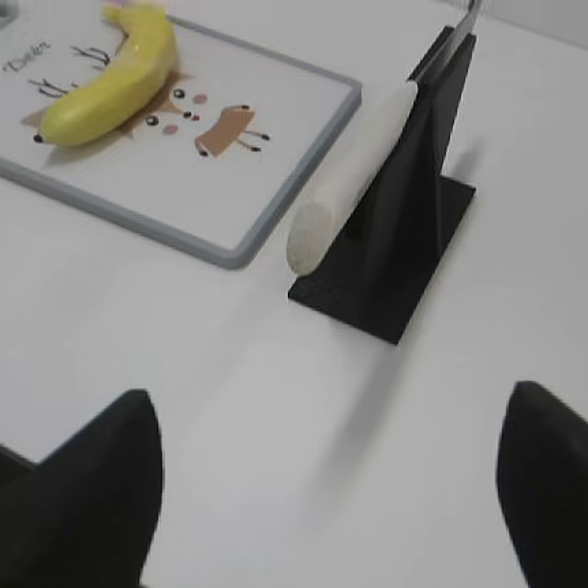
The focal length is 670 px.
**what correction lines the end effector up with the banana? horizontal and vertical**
left by 6.5 inches and up by 0.0 inches

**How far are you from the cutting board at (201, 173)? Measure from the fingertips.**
about 15.3 inches

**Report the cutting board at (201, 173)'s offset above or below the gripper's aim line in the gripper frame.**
down by 1.6 inches

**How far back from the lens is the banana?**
about 18.7 inches

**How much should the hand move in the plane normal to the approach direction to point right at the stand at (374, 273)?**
right by 1.1 inches and down by 3.2 inches

